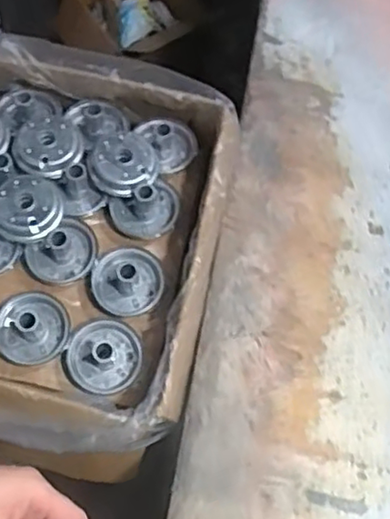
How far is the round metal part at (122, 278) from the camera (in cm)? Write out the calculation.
Opposite edges: (89, 282), (164, 282)
Real size ≈ 9.3 cm
Size in the image = 164 - 89 = 75 px
Focal length ≈ 640 px
Depth = focal length · real size / size in the image = 640 · 9.3 / 75 = 79.4 cm
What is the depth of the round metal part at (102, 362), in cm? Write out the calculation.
Opposite edges: (63, 357), (142, 357)
Real size ≈ 9.4 cm
Size in the image = 142 - 63 = 79 px
Depth = focal length · real size / size in the image = 640 · 9.4 / 79 = 76.2 cm
